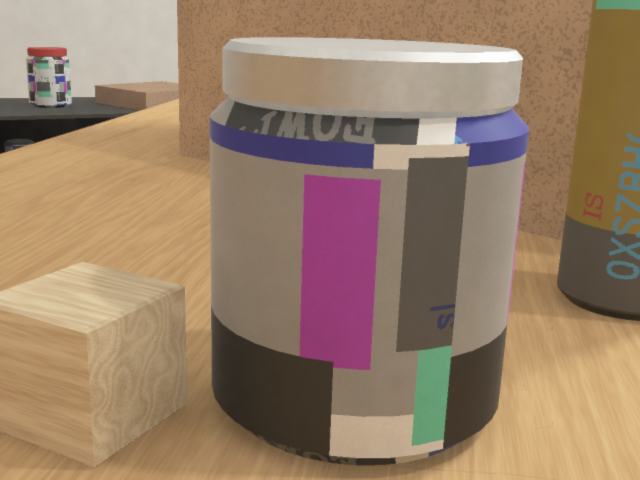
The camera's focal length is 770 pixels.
How far is the block at (90, 359) away from the jar at (363, 242)?
Answer:
About 0.073 m.
What's the range from the camera to the jar at (363, 242)?
Answer:
About 0.179 m.
quick check: point (378, 36) or point (440, 257) closer to cam?
Answer:
Point (440, 257).
